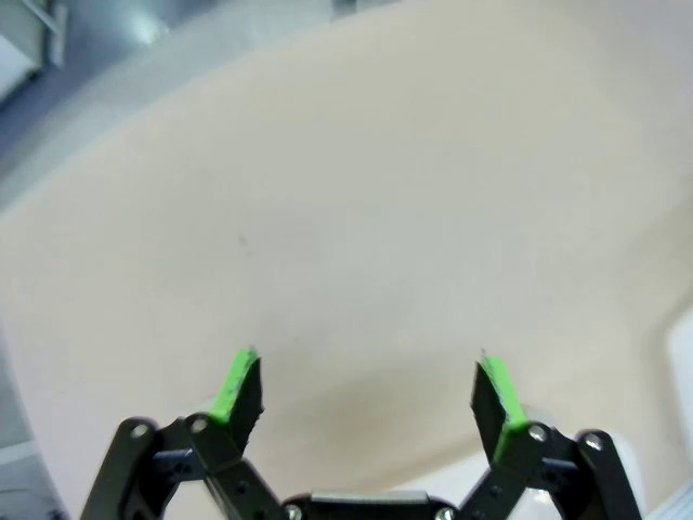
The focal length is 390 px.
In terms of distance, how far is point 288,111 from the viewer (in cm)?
32.6

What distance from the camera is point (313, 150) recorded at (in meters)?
0.319

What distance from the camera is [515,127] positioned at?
312 millimetres

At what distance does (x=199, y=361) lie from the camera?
0.303 meters

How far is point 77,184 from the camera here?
13.06 inches

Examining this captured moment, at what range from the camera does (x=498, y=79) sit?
1.046 feet

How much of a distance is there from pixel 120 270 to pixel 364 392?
23.9 centimetres

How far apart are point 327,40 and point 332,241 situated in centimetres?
19.8

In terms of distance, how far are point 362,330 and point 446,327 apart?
6.6 centimetres

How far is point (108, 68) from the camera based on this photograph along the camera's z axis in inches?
51.17

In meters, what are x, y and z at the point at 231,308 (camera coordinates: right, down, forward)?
(-0.093, 0.034, 0.307)

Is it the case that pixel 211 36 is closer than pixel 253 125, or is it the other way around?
pixel 253 125

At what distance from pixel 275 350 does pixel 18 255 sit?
0.318 meters

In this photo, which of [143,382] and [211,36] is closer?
[143,382]

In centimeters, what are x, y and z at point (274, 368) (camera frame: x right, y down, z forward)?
(-5.7, 8.1, 29.9)

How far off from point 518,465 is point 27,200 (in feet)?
1.613

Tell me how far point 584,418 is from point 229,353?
0.308 metres

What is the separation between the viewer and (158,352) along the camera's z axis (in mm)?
305

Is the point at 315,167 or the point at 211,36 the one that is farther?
the point at 211,36

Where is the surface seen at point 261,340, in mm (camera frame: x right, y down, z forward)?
(-67, 59, 303)

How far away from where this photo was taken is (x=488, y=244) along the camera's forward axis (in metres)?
0.302
